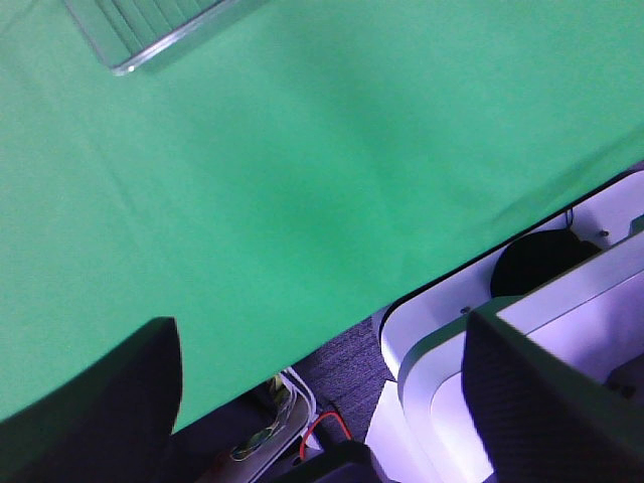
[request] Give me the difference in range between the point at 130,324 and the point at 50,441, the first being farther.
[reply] 266mm
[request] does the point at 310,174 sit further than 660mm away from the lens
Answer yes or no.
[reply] No
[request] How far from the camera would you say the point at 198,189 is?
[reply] 326mm
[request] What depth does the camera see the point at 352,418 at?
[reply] 1126mm
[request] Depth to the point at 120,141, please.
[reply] 324mm
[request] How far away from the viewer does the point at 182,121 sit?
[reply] 323mm
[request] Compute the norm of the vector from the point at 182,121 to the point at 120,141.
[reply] 43mm
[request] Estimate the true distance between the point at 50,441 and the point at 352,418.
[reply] 1142mm
